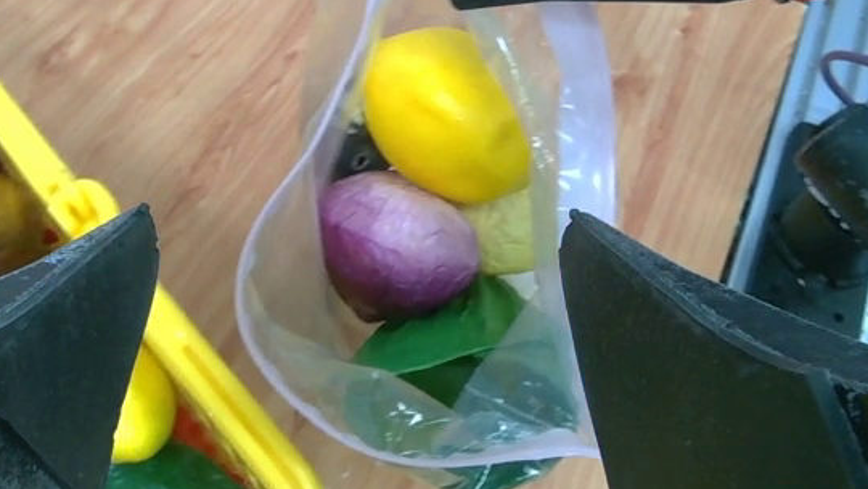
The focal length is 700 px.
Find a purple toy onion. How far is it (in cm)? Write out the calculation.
Position in the image: (402, 256)
Endpoints: (391, 174), (409, 318)
Span in the image = sqrt((409 - 391)**2 + (318 - 174)**2) = 145 px
True span ~ 5.9 cm
Depth = focal length * true span / span in the image = 700 * 5.9 / 145 = 28.5 cm
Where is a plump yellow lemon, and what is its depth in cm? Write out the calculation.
Position in the image: (446, 127)
Endpoints: (395, 36), (487, 202)
Span in the image = sqrt((487 - 395)**2 + (202 - 36)**2) = 190 px
True span ~ 7.9 cm
Depth = focal length * true span / span in the image = 700 * 7.9 / 190 = 29.1 cm
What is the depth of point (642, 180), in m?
0.519
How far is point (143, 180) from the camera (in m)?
0.535
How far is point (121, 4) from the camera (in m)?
0.636
